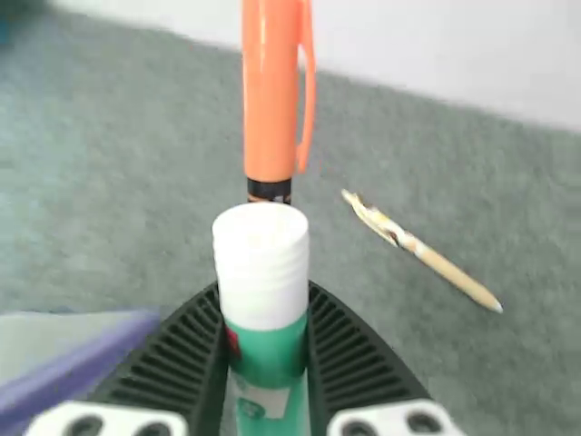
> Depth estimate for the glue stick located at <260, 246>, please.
93 mm.
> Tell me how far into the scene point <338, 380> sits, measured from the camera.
88 mm.
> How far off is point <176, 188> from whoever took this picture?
351 mm.
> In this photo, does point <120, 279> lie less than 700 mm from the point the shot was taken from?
Yep.
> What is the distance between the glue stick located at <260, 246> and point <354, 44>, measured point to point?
331 mm.
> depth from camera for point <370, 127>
379 mm.
